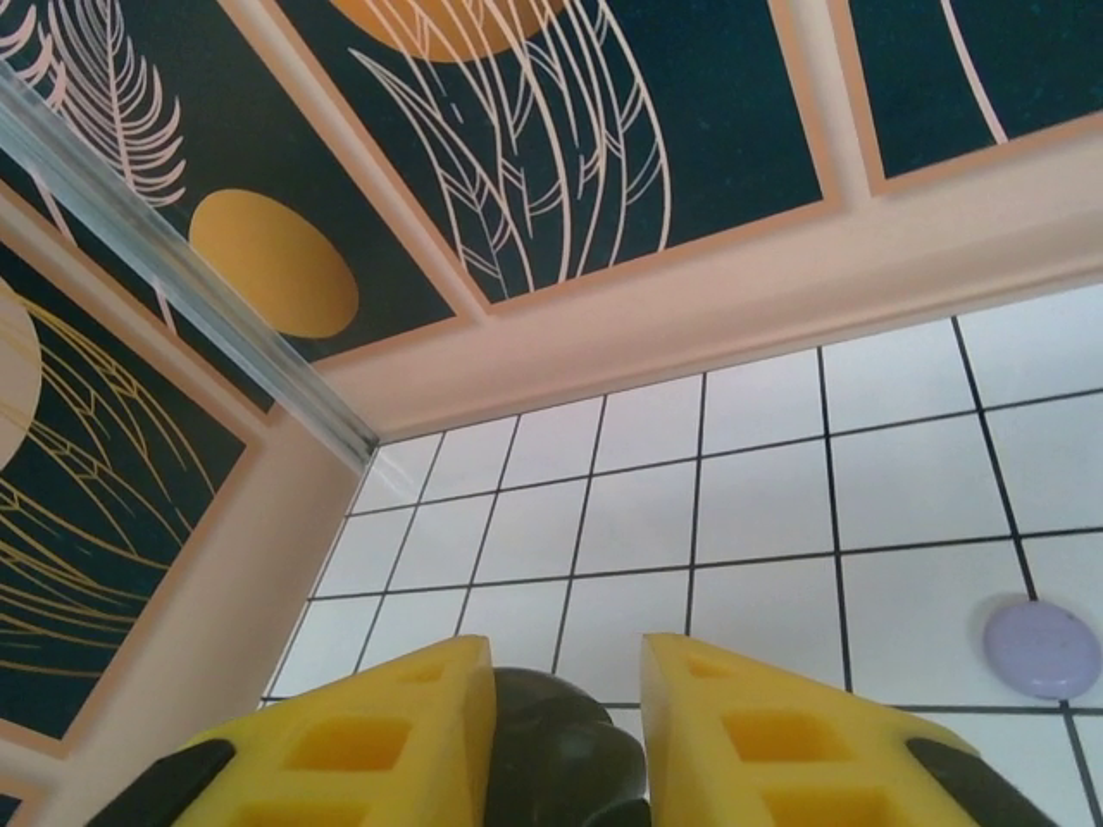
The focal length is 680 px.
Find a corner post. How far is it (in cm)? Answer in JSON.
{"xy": [181, 269], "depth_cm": 68.4}
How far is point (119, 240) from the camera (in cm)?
64.6
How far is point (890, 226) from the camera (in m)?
0.515
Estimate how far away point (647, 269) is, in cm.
59.3
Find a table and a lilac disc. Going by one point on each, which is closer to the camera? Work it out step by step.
Table: pixel (759, 498), depth ~ 50.1 cm
Lilac disc: pixel (1040, 646), depth ~ 33.9 cm
Compare the depths: 33.9 < 50.1
Closer to the camera: lilac disc
